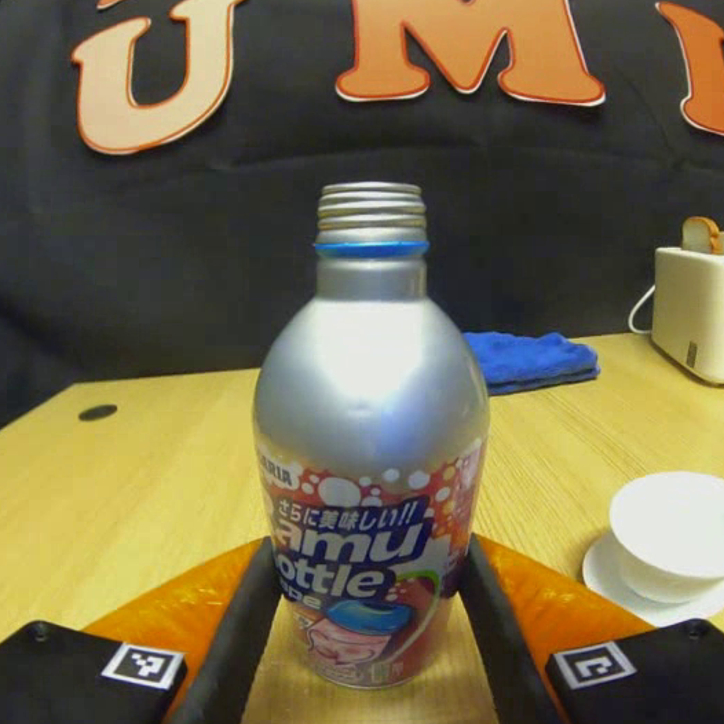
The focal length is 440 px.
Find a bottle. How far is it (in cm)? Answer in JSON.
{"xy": [368, 388], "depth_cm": 8.3}
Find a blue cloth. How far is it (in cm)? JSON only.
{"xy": [545, 361], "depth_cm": 42.2}
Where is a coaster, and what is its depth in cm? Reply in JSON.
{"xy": [600, 574], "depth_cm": 16.0}
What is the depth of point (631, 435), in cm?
30.2
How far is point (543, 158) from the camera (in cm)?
45.8
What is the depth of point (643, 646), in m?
0.06
